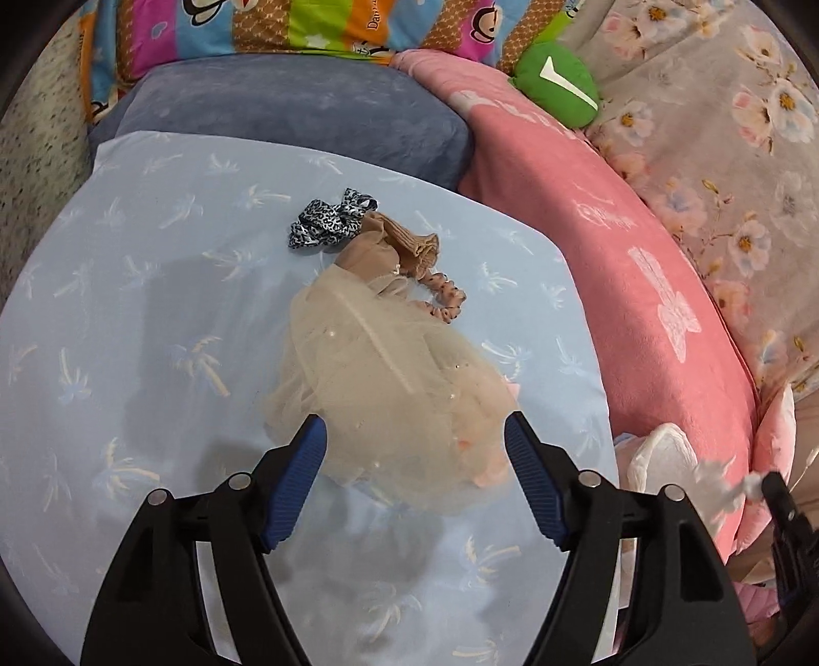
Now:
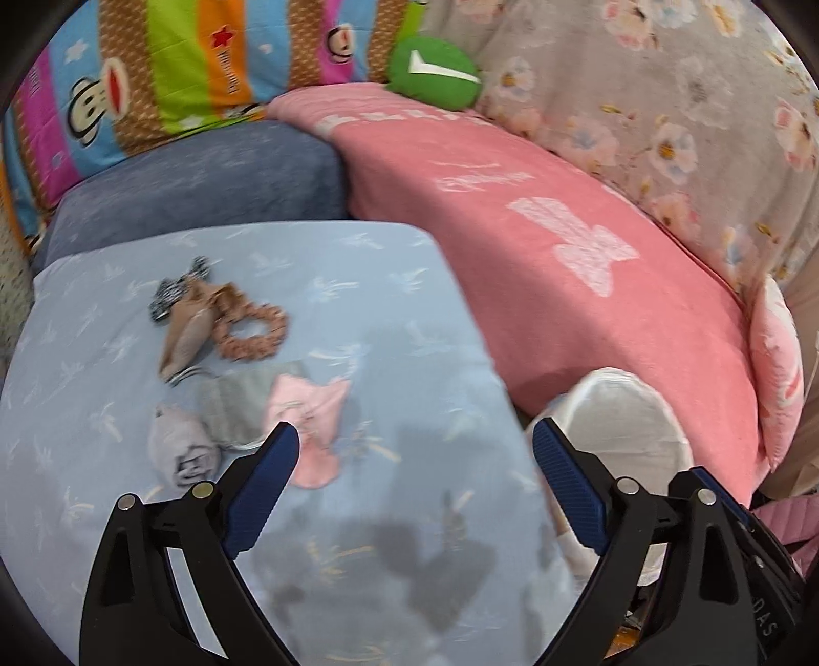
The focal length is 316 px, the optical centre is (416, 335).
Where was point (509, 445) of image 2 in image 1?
[609, 469]
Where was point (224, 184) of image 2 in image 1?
[356, 117]
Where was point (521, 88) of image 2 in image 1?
[636, 132]
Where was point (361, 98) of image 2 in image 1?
[493, 84]
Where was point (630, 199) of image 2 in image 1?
[698, 271]
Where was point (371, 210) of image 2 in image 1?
[492, 200]
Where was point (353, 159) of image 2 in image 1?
[490, 144]
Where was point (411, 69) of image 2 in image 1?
[542, 74]
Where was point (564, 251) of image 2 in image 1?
[662, 311]
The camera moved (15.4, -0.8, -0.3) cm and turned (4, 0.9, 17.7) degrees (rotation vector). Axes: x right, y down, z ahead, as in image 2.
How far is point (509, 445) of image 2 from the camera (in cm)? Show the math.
Same point in image 1: (609, 469)
Lens distortion: too large to triangulate
Depth ≈ 26.5 cm
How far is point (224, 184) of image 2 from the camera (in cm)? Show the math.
Same point in image 1: (356, 117)
Lens distortion: too large to triangulate
Depth ≈ 47.9 cm
